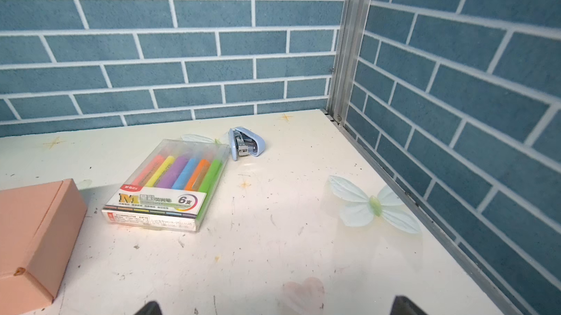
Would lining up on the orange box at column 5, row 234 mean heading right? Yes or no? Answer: no
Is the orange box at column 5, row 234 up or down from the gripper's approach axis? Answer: down
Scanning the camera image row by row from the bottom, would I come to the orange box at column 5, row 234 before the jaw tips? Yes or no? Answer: no
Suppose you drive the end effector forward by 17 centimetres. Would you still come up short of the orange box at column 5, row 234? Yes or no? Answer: no
